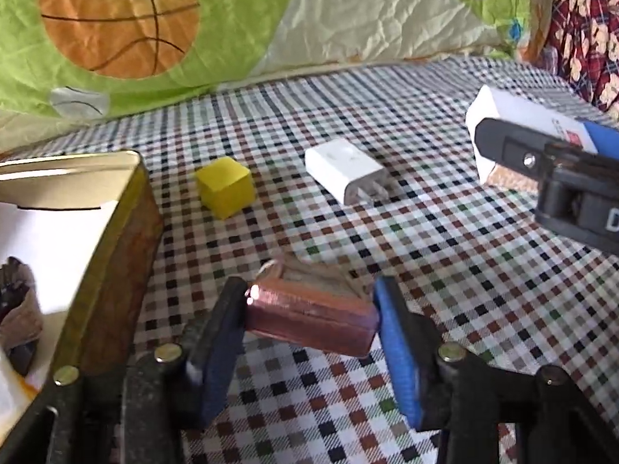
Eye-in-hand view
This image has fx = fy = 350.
**Question:** After an up-down flip of the picture, where would the yellow block at (226, 183) sit relative to the white plug: right or left?
**Answer:** Left

**Question:** Which side of the white plug needs a block so the yellow block at (226, 183) can't slide sideways into it, left or right, from the camera's view?
**Answer:** Left

